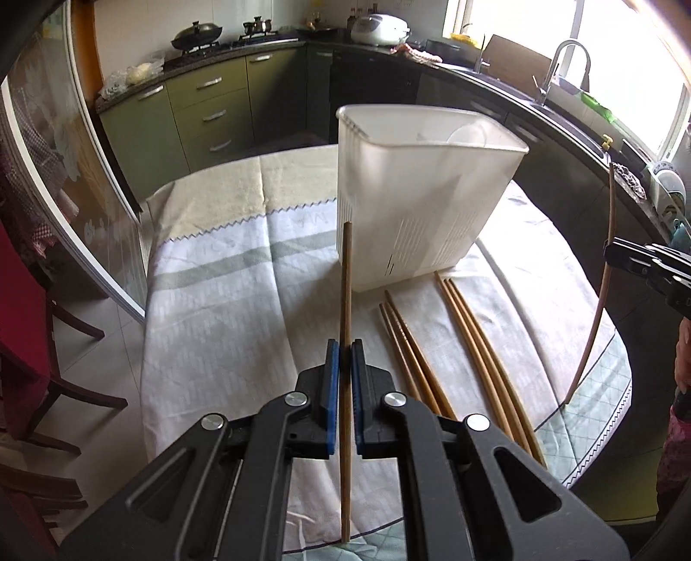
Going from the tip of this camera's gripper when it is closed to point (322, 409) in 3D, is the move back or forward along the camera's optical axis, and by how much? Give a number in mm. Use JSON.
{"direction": "back", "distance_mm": 55}

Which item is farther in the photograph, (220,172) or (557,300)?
(220,172)

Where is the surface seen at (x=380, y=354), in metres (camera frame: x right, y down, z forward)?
(0.033, 0.063, 0.224)

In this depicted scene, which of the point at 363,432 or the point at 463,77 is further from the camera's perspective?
the point at 463,77

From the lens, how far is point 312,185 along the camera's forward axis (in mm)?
346

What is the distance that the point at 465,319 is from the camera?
9.62 inches

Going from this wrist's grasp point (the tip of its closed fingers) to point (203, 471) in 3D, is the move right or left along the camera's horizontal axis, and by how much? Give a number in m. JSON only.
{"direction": "left", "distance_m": 0.034}

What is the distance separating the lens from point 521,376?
213 millimetres

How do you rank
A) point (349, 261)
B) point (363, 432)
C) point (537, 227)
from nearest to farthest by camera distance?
point (363, 432) → point (349, 261) → point (537, 227)

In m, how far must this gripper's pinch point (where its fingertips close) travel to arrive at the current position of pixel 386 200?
0.094

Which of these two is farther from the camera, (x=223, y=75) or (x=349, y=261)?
(x=223, y=75)

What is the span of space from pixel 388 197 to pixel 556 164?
85.6 centimetres

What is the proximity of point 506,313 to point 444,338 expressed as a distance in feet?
0.286

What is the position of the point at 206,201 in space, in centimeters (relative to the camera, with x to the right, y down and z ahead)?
(-18.9, -11.3, 32.3)

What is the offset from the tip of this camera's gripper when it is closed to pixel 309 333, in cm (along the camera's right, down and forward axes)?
(-2.9, 1.0, 10.1)

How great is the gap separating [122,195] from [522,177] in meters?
1.826

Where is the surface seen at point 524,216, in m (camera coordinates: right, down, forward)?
(0.294, -0.108, 0.349)

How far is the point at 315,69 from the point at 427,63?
787 millimetres

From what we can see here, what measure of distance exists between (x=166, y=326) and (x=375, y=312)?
20.8 cm

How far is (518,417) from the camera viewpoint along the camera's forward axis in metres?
0.187

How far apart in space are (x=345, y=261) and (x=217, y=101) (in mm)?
1590

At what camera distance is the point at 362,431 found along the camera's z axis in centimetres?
6.8

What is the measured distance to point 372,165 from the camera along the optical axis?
13.4 cm

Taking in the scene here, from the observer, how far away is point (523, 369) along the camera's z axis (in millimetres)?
217

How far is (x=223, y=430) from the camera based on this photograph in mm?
62

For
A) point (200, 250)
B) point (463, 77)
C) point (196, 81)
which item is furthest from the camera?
point (196, 81)

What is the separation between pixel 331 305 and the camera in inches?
9.77
